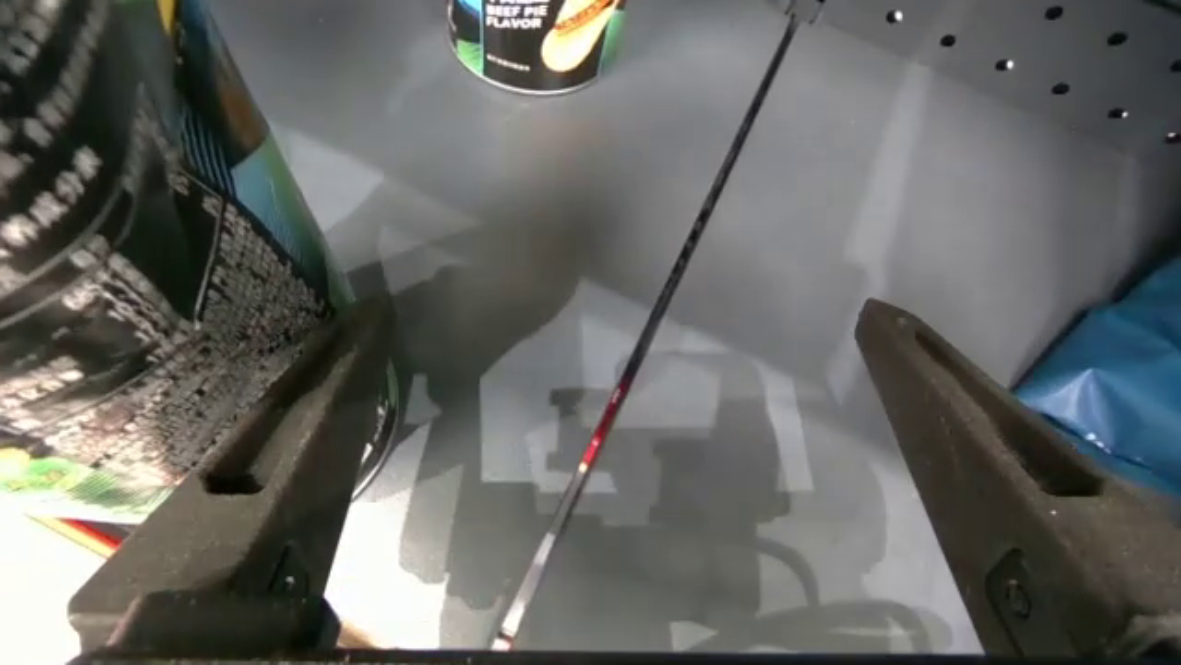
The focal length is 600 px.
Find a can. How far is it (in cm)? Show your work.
Position in the image: (536, 45)
Opposite edges: (453, 47), (617, 47)
Apparent span = 617 - 453 = 164 px
Actual span: about 6.5 cm
Distance = focal length * actual span / apparent span = 600 * 6.5 / 164 = 23.8 cm
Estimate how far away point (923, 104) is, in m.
0.261
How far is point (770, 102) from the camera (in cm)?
25.2
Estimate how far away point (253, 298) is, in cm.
9.3
